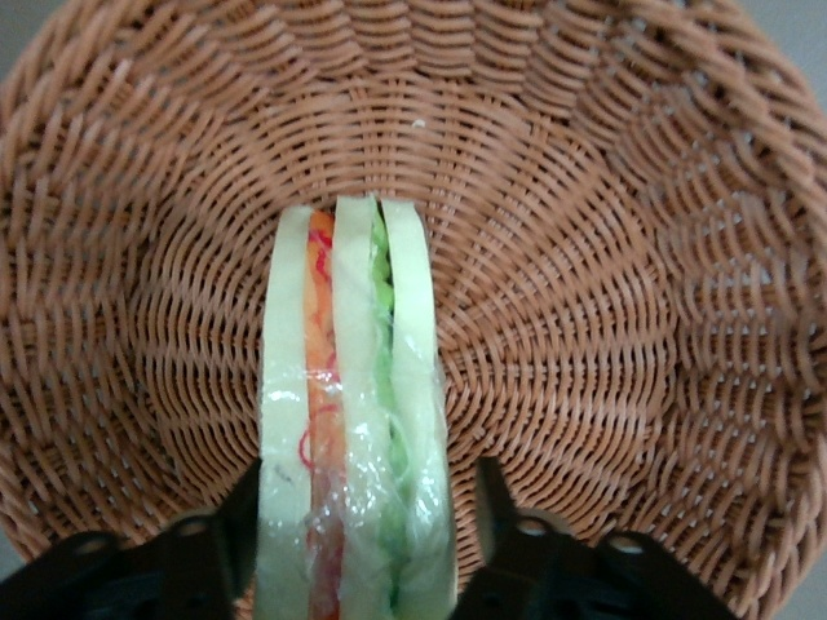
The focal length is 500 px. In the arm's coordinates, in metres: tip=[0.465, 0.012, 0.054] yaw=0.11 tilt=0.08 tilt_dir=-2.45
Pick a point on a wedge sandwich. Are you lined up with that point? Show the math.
Wedge sandwich: pixel (350, 425)
Where the gripper would land: (379, 477)
Error right in the image: about -0.004 m
Error up in the image: about 0.031 m
Image right, in the arm's axes = (cos(yaw), sin(yaw)) = (cos(0.11), sin(0.11)) = (0.994, 0.110)
Image up, in the arm's axes = (-sin(yaw), cos(yaw)) = (-0.110, 0.994)
Move = error right * image right + error up * image up = -0.004 * (0.994, 0.110) + 0.031 * (-0.110, 0.994) = (-0.007, 0.030) m
Target = tip + move = (0.465, 0.012) + (-0.007, 0.030) = (0.458, 0.042) m
Distance to move = sqrt((-0.007)^2 + 0.030^2) = 0.031 m
Lined up (within 0.02 m)? 0.031 >= 0.02, so no
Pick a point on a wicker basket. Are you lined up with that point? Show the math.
Wicker basket: pixel (620, 260)
Where the gripper would land: (379, 477)
Error right in the image: about 0.085 m
Error up in the image: about 0.067 m
Image right, in the arm's axes = (cos(yaw), sin(yaw)) = (cos(0.11), sin(0.11)) = (0.994, 0.110)
Image up, in the arm's axes = (-sin(yaw), cos(yaw)) = (-0.110, 0.994)
Move = error right * image right + error up * image up = 0.085 * (0.994, 0.110) + 0.067 * (-0.110, 0.994) = (0.077, 0.076) m
Target = tip + move = (0.465, 0.012) + (0.077, 0.076) = (0.542, 0.088) m
Distance to move = sqrt(0.077^2 + 0.076^2) = 0.108 m
Lined up (within 0.02 m)? 0.108 >= 0.02, so no
